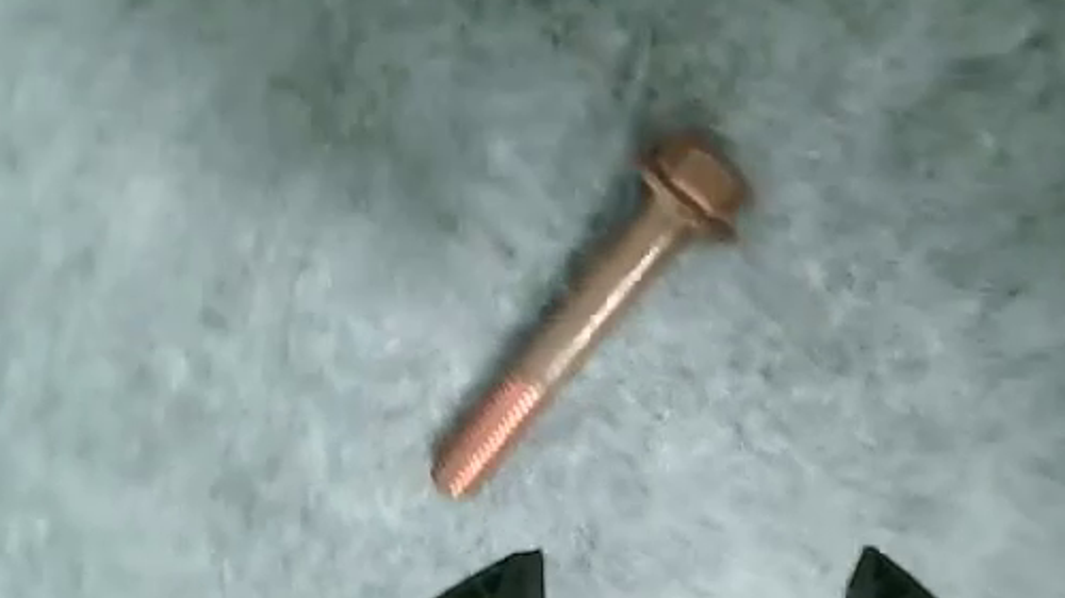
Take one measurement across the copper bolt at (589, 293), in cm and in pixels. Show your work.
True size ≈ 6.5 cm
Endpoints: (460, 421), (725, 159)
Apparent size = √((725 - 460)² + (421 - 159)²) = 373 px
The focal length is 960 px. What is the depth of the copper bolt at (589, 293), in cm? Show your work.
Distance = focal length × true size / apparent size = 960 × 6.5 / 373 = 16.7 cm
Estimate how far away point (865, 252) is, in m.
0.166
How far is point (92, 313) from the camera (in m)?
0.163
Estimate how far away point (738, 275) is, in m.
0.167
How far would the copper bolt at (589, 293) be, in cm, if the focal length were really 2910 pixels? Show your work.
Distance = focal length × true size / apparent size = 2910 × 6.5 / 373 = 50.7 cm
